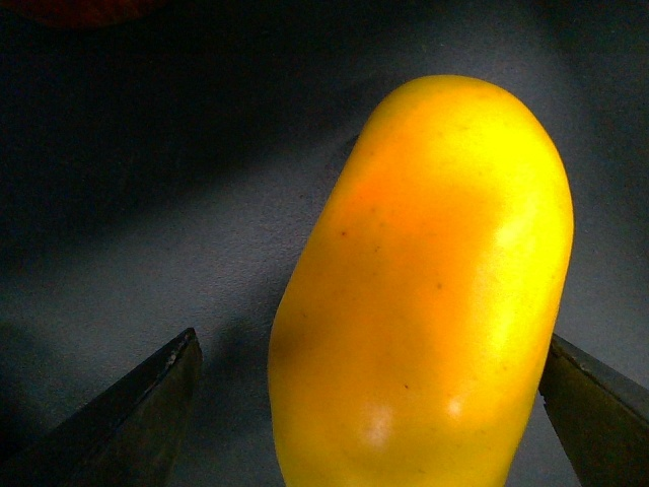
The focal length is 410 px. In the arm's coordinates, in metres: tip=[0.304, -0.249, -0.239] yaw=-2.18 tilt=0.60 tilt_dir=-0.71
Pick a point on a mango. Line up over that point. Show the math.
Mango: pixel (426, 285)
Where the gripper would land: (356, 339)
Gap right in the image ≈ 0.008 m
Gap up in the image ≈ 0.014 m
Image right, in the arm's axes = (cos(yaw), sin(yaw)) = (cos(-2.18), sin(-2.18)) = (-0.572, -0.820)
Image up, in the arm's axes = (-sin(yaw), cos(yaw)) = (0.820, -0.572)
Move = gap right * image right + gap up * image up = 0.008 * (-0.572, -0.820) + 0.014 * (0.820, -0.572) = (0.007, -0.015) m
Goal = tip + move = (0.304, -0.249) + (0.007, -0.015) = (0.311, -0.264) m
Distance to move = sqrt(0.007^2 + (-0.015)^2) = 0.017 m
Lined up before the move (within 0.02 m)? 0.017 < 0.02, so yes
